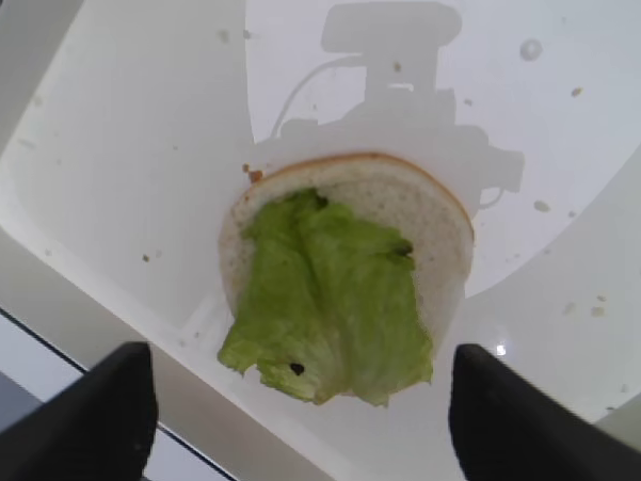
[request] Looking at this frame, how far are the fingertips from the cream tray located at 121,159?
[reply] 11.4 centimeters.
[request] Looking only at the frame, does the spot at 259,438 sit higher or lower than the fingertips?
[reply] Lower.
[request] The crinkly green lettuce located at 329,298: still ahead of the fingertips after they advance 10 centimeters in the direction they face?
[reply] No
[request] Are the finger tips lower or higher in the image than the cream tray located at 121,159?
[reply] Lower.
